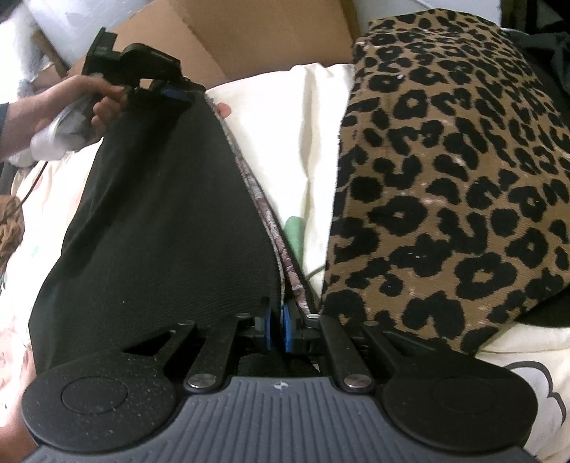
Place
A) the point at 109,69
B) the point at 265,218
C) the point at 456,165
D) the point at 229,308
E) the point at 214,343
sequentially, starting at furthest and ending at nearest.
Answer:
the point at 109,69, the point at 265,218, the point at 229,308, the point at 456,165, the point at 214,343

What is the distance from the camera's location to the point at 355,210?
14.1 cm

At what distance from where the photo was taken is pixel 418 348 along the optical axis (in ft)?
0.234

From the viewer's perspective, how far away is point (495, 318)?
95 mm

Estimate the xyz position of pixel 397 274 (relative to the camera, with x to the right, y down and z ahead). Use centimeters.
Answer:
(6.1, 1.8, 13.2)

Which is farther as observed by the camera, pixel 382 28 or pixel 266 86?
pixel 266 86

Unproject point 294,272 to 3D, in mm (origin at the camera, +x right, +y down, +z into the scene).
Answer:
(7, 18, 156)

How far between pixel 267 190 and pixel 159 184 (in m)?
0.108

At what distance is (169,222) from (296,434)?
0.668 feet

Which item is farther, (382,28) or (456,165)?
(382,28)

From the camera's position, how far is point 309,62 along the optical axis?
1.053 ft

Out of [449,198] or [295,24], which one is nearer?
[449,198]

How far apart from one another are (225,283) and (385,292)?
0.099 meters

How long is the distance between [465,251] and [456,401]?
0.312 feet

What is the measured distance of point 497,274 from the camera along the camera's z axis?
10.2 centimetres

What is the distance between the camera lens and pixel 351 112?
158 mm

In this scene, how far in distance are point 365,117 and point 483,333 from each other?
0.137 meters

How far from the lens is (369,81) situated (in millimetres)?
150

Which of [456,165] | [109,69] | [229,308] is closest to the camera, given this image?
[456,165]

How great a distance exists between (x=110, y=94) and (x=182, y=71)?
0.247 metres

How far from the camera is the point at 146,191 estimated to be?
0.776ft

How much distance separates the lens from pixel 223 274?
0.564 ft

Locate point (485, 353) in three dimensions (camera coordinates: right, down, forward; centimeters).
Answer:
(12.1, 6.7, 11.4)
